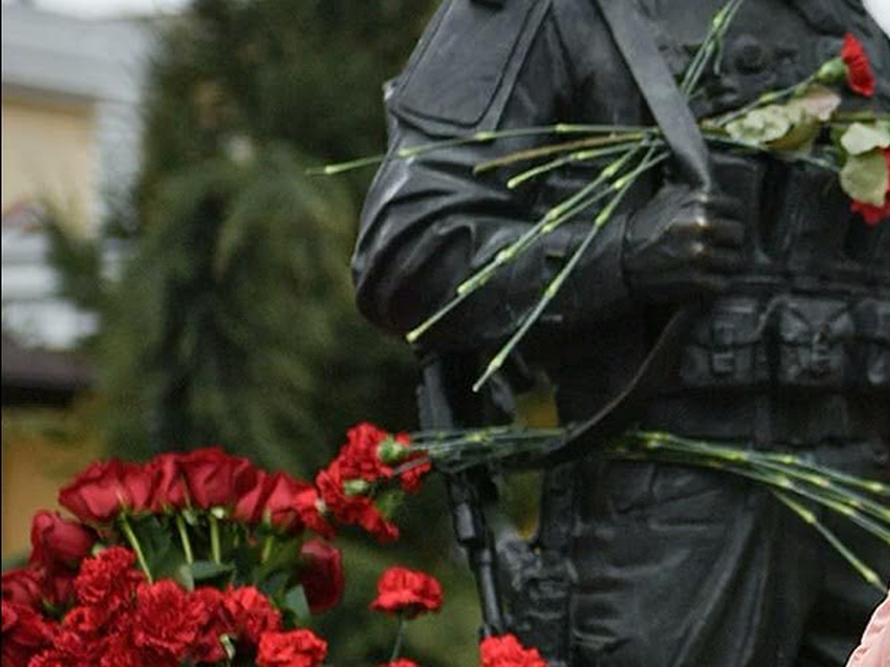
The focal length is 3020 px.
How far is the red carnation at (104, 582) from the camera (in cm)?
570.7
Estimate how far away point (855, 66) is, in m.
5.969
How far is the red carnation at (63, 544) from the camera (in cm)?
598.8
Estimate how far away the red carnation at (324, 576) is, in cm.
615.6
